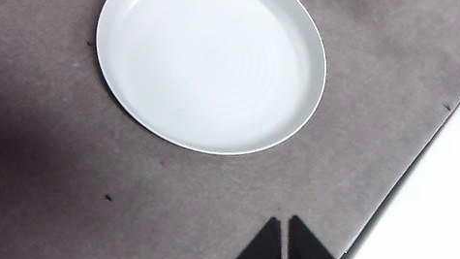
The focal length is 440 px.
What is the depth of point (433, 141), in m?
0.418
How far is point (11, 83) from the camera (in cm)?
31.2
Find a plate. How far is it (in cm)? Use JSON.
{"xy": [212, 54], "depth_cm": 37.1}
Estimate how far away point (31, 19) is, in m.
0.334
